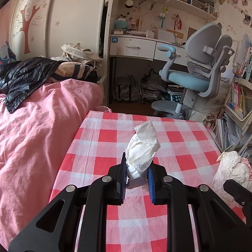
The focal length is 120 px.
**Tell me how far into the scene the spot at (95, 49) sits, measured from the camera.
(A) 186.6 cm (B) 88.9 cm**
B

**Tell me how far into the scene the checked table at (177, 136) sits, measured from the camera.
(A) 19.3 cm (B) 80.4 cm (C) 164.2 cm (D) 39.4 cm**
D

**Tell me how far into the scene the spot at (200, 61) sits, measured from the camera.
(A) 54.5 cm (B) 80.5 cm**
A

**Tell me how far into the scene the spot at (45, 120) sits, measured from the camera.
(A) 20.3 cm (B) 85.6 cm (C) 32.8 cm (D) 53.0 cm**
C

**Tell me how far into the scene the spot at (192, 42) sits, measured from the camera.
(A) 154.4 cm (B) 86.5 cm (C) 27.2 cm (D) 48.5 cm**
D

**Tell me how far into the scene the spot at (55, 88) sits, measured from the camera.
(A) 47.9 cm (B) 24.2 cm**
A

